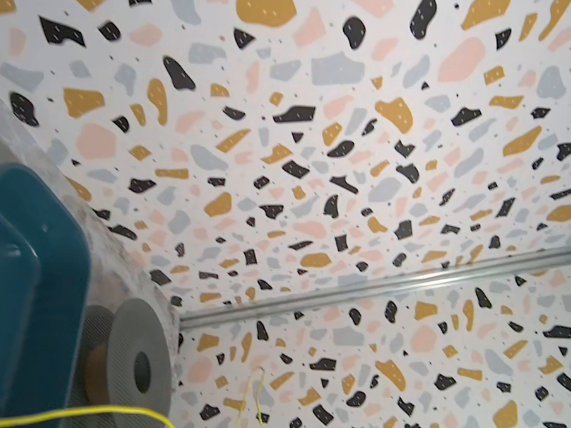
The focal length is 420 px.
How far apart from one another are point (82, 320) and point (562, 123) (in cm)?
72.9

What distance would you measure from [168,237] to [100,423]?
1.037ft

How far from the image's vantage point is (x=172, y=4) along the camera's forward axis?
0.487 m

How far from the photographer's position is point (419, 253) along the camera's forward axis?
908 mm

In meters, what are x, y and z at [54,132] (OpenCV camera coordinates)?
(-0.310, -0.099, 0.592)

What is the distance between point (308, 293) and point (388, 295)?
7.28 inches

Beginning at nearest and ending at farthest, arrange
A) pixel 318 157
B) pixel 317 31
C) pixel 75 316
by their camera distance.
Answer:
pixel 75 316
pixel 317 31
pixel 318 157

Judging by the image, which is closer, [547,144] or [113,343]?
[113,343]

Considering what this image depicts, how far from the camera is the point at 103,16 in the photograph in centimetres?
49.0

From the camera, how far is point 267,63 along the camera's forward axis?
21.57 inches

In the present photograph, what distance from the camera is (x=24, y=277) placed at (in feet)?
1.593

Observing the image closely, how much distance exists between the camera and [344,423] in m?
0.839

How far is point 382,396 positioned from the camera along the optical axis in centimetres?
86.0

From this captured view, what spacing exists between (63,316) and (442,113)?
559 millimetres

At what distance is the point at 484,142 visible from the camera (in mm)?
685

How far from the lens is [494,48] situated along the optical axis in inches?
22.17

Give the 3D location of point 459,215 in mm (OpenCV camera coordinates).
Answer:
(336, 7, 821)

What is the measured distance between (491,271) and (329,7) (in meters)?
0.697

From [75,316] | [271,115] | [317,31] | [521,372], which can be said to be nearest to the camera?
[75,316]

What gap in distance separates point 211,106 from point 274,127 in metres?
0.091

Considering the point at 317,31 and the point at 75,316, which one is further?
the point at 317,31

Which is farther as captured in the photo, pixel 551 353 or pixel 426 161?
pixel 551 353

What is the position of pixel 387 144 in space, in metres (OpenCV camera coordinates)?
(0.157, -0.097, 0.667)
